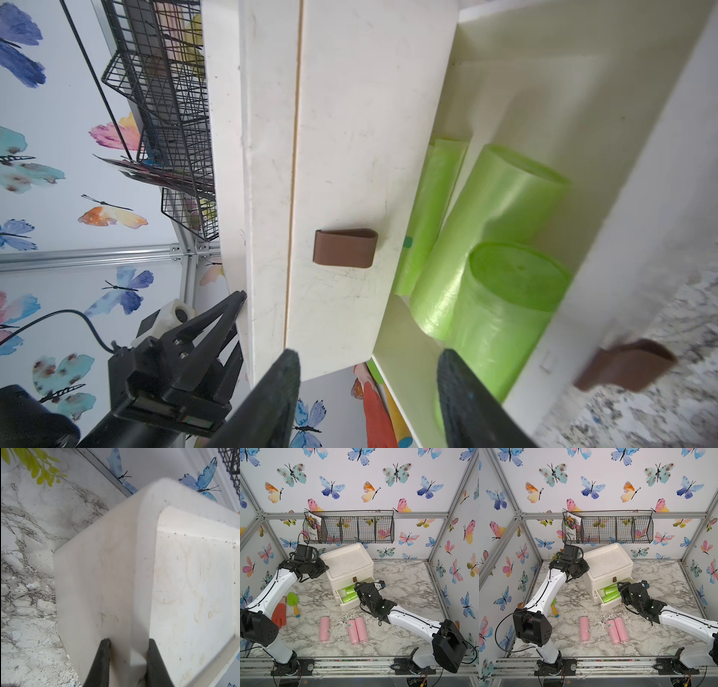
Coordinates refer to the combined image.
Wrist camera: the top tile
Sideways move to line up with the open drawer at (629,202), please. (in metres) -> right by 0.081
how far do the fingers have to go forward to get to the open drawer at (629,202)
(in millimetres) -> 9
